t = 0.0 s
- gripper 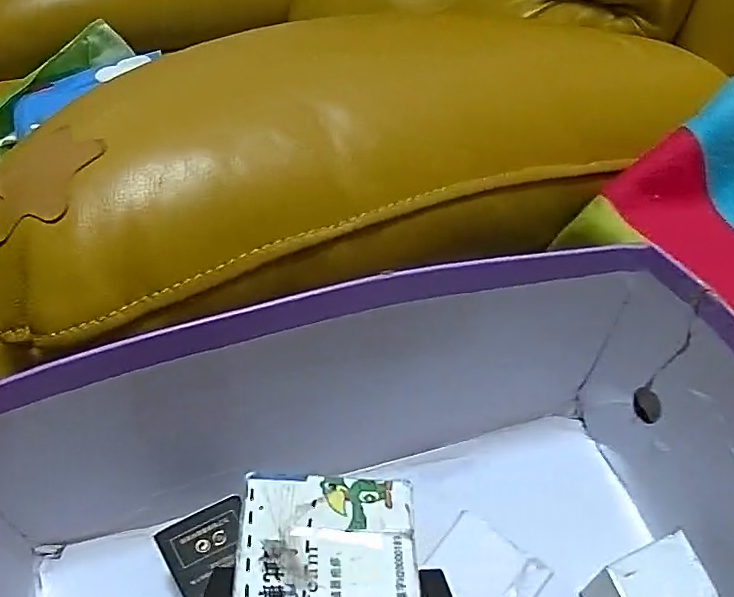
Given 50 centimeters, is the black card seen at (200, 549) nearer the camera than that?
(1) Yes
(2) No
1
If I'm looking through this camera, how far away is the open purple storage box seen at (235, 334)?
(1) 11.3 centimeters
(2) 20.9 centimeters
2
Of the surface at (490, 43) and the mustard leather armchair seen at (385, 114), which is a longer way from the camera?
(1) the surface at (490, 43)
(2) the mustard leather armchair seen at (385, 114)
1
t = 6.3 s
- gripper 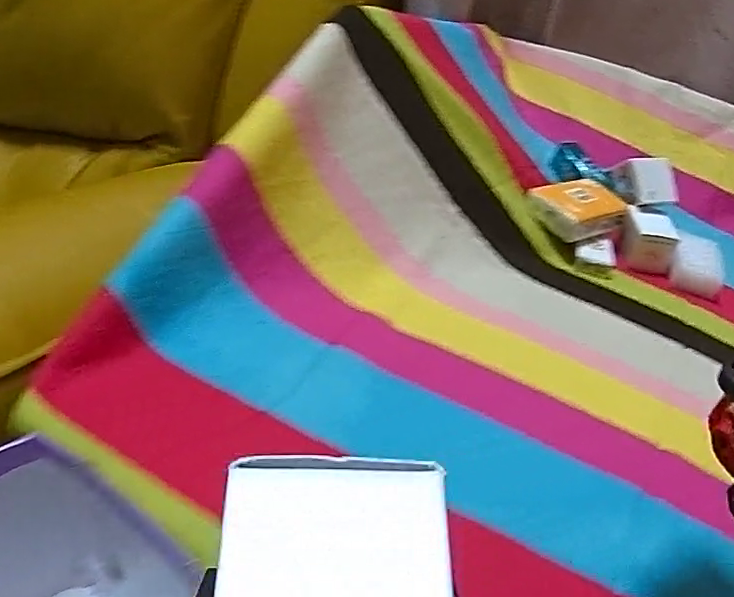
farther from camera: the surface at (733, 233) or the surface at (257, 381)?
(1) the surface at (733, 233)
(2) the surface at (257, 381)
1
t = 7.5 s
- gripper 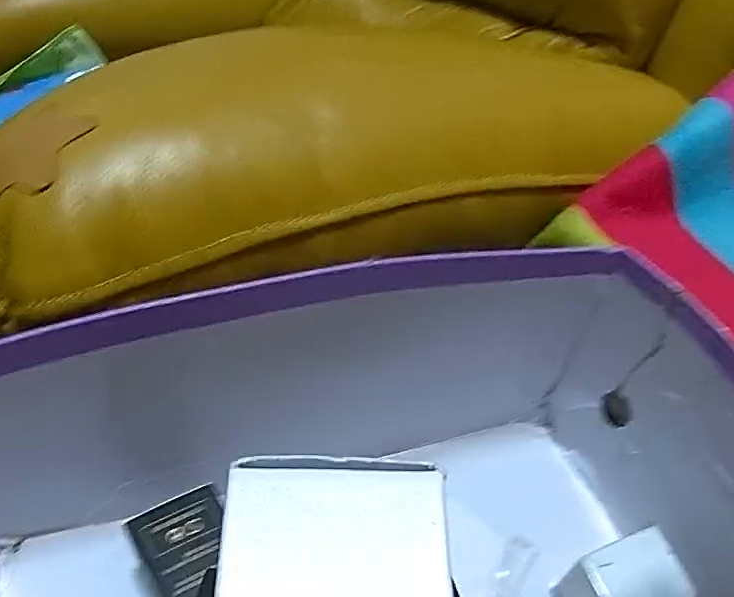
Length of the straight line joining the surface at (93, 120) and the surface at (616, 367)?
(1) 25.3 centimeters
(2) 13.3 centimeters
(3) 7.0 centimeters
1
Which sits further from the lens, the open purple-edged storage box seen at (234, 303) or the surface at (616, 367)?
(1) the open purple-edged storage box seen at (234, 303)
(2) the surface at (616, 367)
2
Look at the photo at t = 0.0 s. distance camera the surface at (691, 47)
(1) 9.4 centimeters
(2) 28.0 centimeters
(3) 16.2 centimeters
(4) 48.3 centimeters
4
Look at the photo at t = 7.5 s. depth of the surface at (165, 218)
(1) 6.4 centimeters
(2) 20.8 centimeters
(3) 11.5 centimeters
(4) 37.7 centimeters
2
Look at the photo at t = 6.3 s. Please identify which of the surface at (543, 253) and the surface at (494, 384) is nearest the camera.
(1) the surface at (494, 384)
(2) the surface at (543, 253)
1
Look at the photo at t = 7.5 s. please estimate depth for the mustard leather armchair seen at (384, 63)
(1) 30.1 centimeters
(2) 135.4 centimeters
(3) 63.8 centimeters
1
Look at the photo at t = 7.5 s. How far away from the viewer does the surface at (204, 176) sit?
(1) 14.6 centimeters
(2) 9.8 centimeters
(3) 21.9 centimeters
3
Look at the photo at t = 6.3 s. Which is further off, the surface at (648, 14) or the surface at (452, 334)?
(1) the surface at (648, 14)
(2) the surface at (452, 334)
1
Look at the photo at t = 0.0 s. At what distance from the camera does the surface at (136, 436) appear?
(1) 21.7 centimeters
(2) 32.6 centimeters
1
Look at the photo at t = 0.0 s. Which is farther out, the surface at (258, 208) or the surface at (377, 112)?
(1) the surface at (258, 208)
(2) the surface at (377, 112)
2
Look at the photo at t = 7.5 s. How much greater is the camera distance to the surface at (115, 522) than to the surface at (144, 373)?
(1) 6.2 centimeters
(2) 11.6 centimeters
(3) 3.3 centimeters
3
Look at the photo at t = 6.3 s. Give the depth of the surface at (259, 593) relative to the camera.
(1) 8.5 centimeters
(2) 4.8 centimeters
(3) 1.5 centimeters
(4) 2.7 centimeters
1
